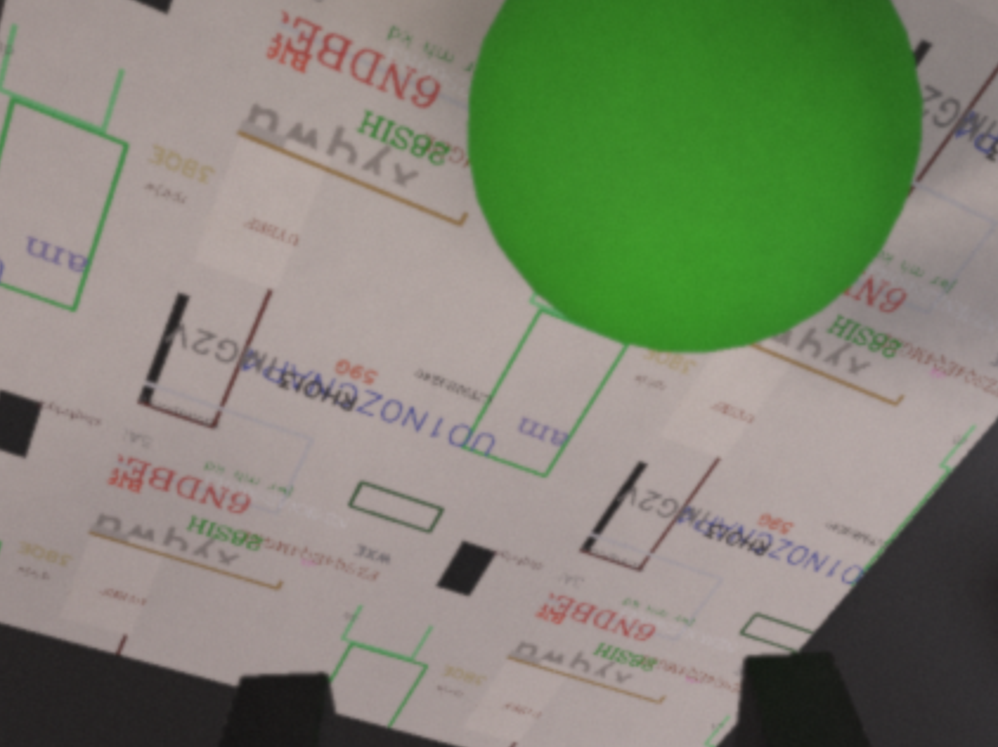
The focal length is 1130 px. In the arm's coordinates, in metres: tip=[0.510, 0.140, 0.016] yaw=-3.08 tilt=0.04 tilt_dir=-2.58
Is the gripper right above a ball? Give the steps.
Ball: pixel (694, 121)
Where the gripper would land: (507, 339)
Offset right in the image ≈ 0.016 m
Offset up in the image ≈ 0.044 m
Image right, in the arm's axes = (cos(yaw), sin(yaw)) = (cos(-3.08), sin(-3.08)) = (-0.998, -0.062)
Image up, in the arm's axes = (-sin(yaw), cos(yaw)) = (0.062, -0.998)
Move = offset right × image right + offset up × image up = 0.016 × (-0.998, -0.062) + 0.044 × (0.062, -0.998) = (-0.013, -0.045) m
New position = tip + move = (0.510, 0.140) + (-0.013, -0.045) = (0.497, 0.095) m
Length of the move = √((-0.013)² + (-0.045)²) = 0.047 m
Lined up (within 0.02 m)? 0.047 ≥ 0.02, so no
